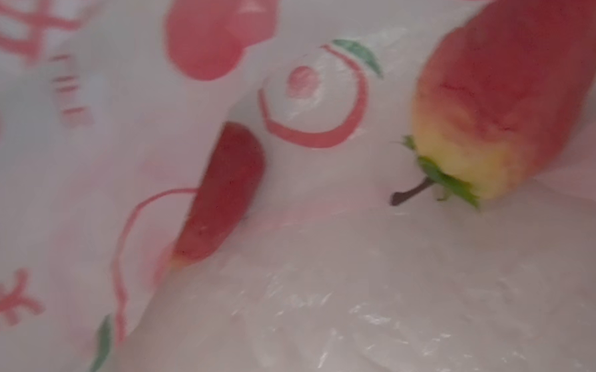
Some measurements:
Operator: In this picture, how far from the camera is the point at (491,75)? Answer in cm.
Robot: 16.5 cm
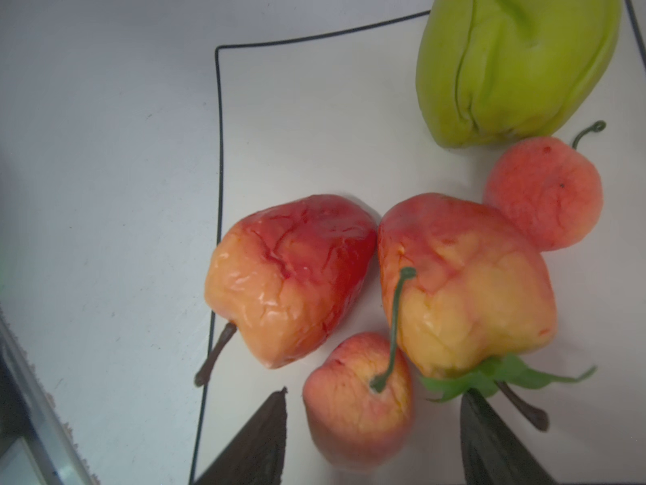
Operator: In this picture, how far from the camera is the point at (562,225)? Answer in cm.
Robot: 8.7 cm
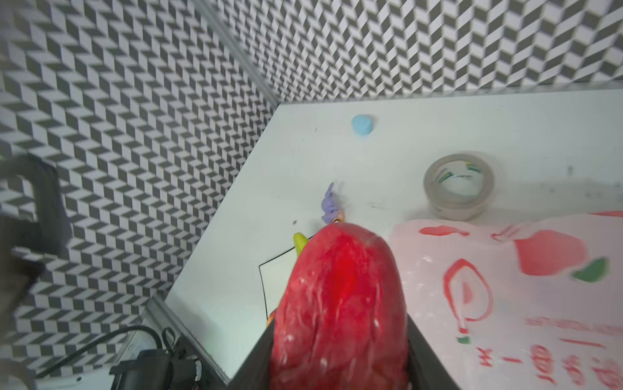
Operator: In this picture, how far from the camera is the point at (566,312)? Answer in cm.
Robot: 17.4 cm
